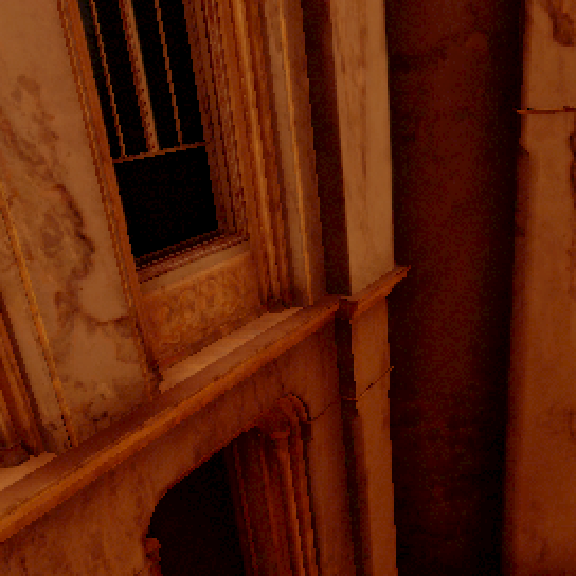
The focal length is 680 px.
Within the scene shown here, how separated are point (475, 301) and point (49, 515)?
487 cm

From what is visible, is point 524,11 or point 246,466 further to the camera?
point 524,11

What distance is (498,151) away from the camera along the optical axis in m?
6.48

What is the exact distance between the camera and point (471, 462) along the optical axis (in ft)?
24.5

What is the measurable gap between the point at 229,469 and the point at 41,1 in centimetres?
367

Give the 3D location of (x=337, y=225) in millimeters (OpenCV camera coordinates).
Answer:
(398, -417, 5133)

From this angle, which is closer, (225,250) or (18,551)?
(18,551)

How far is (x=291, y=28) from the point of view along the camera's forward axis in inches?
186

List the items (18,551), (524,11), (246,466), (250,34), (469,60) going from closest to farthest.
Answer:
(18,551) → (250,34) → (246,466) → (524,11) → (469,60)

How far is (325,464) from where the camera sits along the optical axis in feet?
18.2

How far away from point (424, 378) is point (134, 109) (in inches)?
168

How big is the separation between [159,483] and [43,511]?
81 cm

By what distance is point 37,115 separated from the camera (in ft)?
10.5

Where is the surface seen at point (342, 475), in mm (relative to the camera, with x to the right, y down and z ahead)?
(495, 1687, 5820)

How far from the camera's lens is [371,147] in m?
5.34

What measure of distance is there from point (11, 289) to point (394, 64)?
440cm

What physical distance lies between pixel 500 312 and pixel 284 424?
2887 mm

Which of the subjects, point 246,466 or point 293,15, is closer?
point 293,15

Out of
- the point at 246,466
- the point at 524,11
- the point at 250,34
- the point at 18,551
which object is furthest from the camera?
the point at 524,11

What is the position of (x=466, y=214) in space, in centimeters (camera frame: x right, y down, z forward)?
(178, -67, 668)

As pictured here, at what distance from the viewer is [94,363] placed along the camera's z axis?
348cm

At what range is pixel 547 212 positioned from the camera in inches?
245

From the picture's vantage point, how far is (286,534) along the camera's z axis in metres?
5.54
